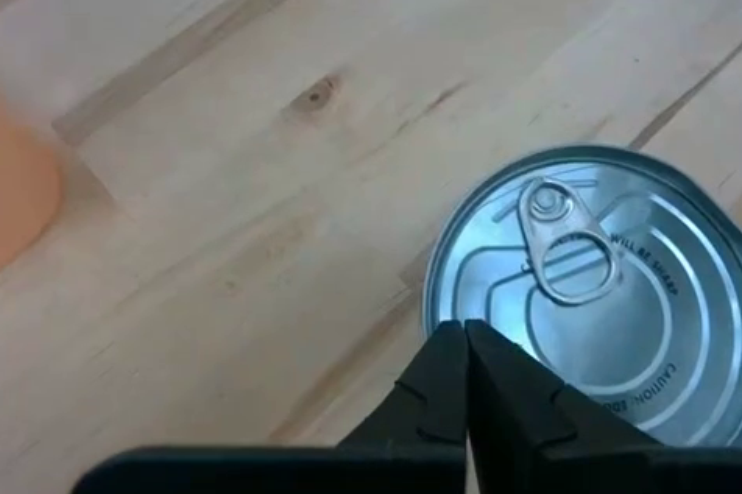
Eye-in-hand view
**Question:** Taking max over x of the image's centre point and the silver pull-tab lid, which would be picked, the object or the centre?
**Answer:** The object.

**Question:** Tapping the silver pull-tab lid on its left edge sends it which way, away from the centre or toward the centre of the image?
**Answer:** Away from the centre.

